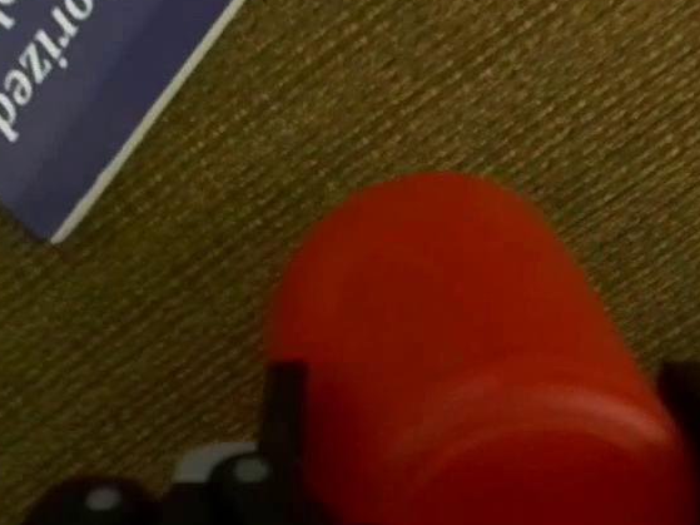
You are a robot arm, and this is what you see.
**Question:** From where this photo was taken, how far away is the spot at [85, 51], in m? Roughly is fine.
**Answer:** It's 0.23 meters away.

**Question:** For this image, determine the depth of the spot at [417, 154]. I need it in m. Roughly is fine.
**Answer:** About 0.24 meters.

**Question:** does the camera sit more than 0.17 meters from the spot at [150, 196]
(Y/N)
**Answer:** Y

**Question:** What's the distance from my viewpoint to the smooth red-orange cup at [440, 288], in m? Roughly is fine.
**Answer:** The smooth red-orange cup at [440, 288] sits about 0.17 meters away.

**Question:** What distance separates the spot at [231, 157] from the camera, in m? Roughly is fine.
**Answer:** I'd estimate 0.24 meters.

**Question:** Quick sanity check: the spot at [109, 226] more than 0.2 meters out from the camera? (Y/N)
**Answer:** Y

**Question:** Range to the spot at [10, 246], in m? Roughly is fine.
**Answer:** It's roughly 0.25 meters from the lens.

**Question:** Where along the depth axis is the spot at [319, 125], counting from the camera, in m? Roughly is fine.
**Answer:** 0.24 meters, roughly.

